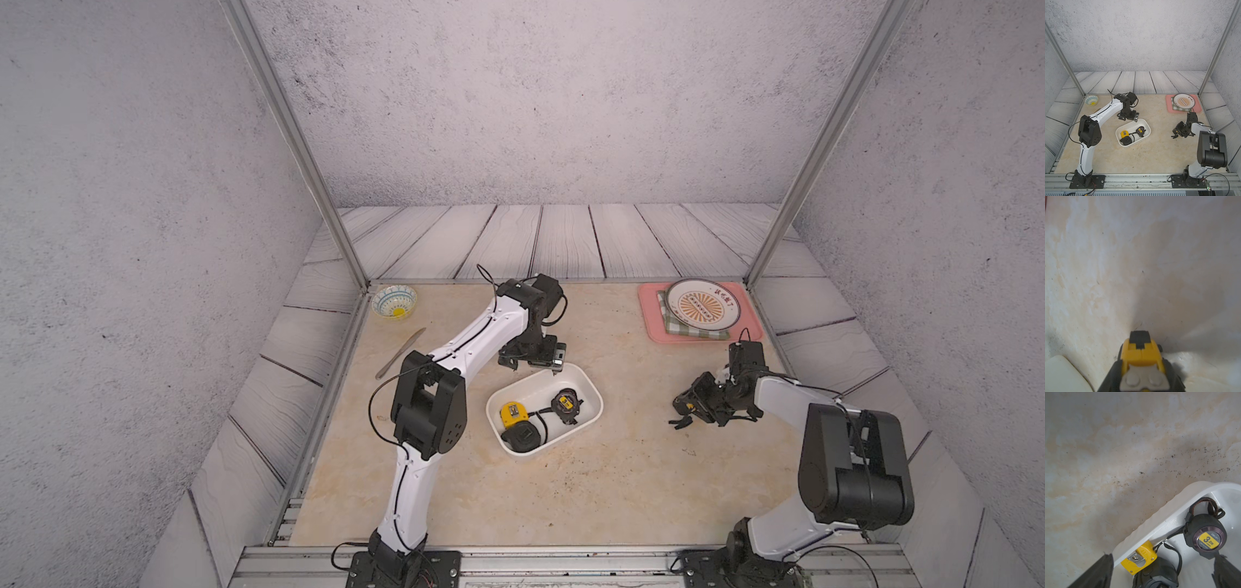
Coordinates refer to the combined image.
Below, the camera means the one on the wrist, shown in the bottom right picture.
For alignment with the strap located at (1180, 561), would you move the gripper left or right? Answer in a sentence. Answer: To center on the strap located at (1180, 561), the arm must translate right.
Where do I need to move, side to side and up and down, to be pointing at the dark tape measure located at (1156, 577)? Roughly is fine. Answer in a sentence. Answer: To aim the arm at the dark tape measure located at (1156, 577), jog it 0 inches left and 4 inches down.
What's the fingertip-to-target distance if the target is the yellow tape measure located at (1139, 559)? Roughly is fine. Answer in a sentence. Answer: Measured from the fingertips, the yellow tape measure located at (1139, 559) is 4 inches away.
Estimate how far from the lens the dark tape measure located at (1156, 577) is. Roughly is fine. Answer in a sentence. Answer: The dark tape measure located at (1156, 577) is at a depth of 7 inches.
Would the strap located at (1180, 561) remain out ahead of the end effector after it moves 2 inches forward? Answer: yep
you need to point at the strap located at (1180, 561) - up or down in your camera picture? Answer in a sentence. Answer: In the camera picture, the vertical way to aim at the strap located at (1180, 561) is down.
